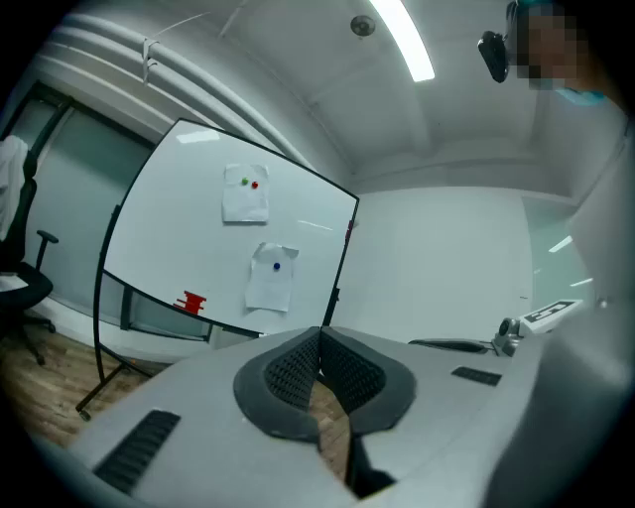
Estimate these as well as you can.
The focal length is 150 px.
Q: Please identify which of point x=444, y=218 and point x=426, y=328 is nearest the camera.
A: point x=426, y=328
Q: Please report the distance between the lens and point x=414, y=145. (Unit: centimetres) Just the number.
A: 166.5
Q: What's the range from the camera to point x=275, y=296? (Unit: centimetres) Just the number.
A: 66.3
